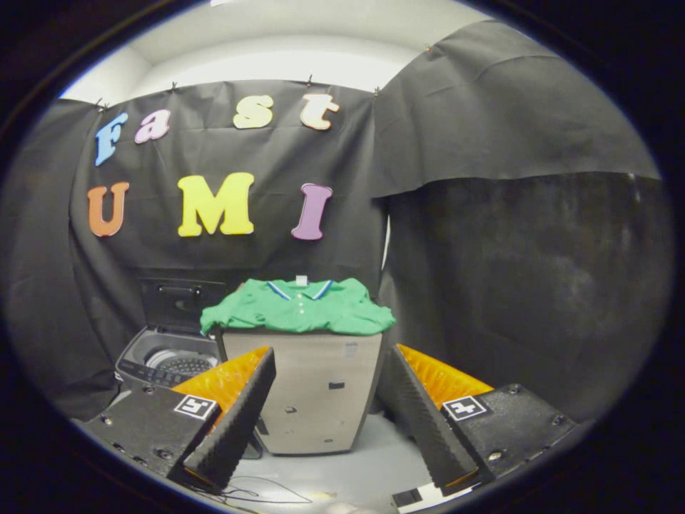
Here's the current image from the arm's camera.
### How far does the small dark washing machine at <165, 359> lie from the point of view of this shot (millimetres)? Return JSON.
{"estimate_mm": 565}

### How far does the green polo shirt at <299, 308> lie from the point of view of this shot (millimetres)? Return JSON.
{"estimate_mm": 503}

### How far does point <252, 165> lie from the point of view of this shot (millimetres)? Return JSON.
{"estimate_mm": 896}

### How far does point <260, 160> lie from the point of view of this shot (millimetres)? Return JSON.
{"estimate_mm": 901}

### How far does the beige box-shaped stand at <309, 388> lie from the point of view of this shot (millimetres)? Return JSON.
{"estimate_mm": 451}

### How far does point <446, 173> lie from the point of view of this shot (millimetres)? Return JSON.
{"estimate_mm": 552}

